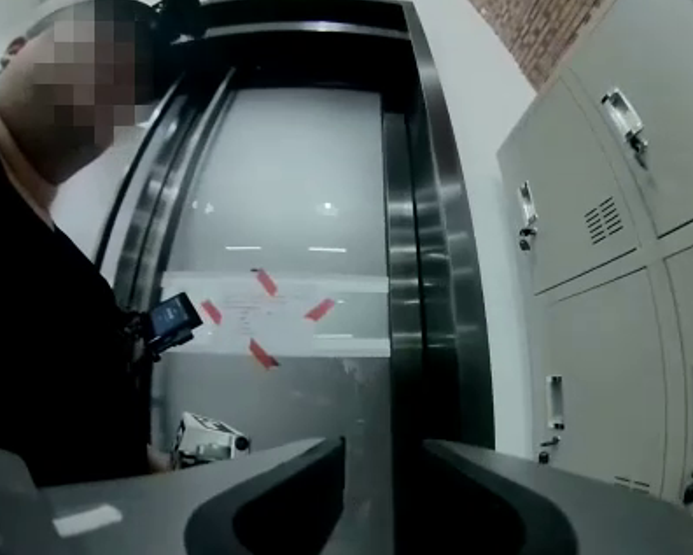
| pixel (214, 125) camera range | 101.3cm |
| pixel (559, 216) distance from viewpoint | 41.5cm |
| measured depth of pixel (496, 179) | 67.9cm |
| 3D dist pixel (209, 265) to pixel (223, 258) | 4.7cm |
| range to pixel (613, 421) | 23.6cm |
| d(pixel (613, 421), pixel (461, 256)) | 43.1cm |
